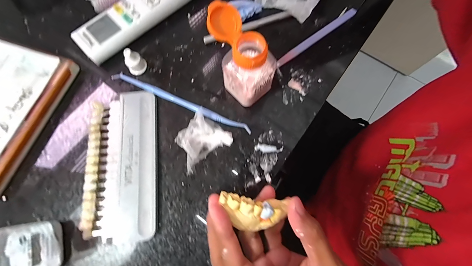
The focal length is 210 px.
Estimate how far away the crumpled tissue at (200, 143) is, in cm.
21.0
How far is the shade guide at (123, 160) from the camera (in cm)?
20.5
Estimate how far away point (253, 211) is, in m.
0.152
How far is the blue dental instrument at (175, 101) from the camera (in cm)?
22.5
